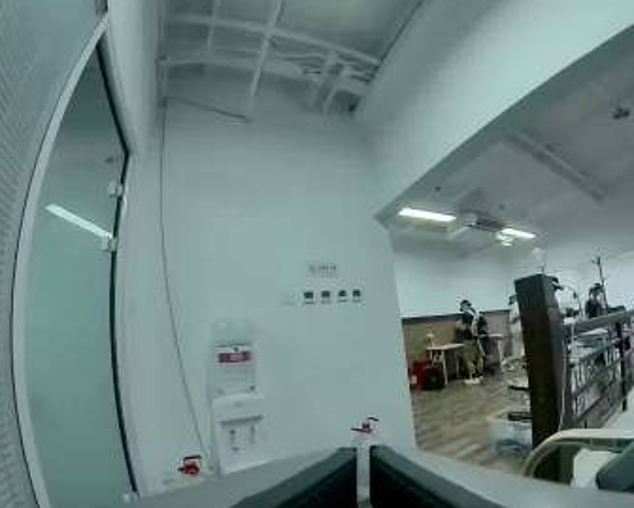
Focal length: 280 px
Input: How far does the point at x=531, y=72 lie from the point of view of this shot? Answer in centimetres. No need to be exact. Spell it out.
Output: One hundred six centimetres
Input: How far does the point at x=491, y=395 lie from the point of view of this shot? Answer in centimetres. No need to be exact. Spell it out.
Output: Three hundred thirty-one centimetres
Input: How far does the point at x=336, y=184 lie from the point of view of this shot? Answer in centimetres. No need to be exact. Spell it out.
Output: Two hundred thirty-nine centimetres
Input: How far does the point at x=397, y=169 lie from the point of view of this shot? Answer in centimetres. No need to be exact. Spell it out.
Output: Two hundred fourteen centimetres
